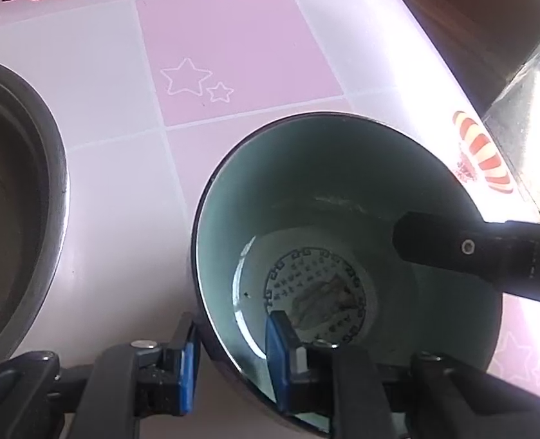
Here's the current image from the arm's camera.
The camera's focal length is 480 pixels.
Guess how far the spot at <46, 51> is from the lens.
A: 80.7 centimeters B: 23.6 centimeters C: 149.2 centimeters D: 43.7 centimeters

B

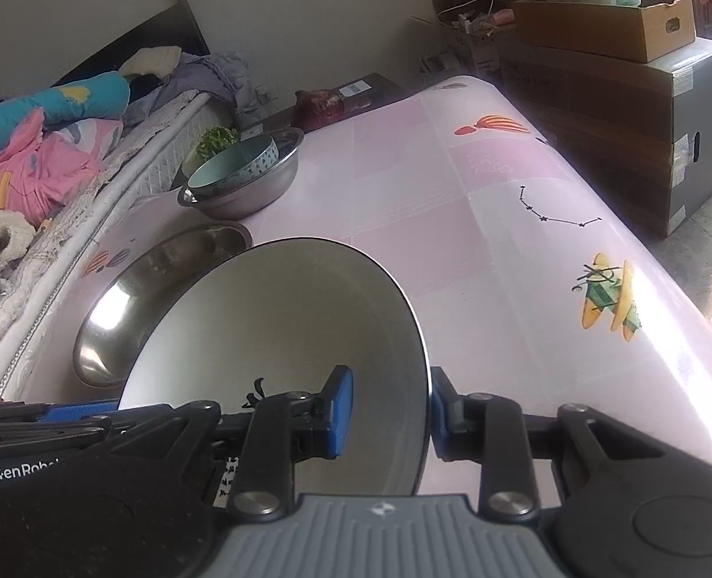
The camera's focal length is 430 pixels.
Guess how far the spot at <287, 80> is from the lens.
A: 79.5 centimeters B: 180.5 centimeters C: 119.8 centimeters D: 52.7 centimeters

B

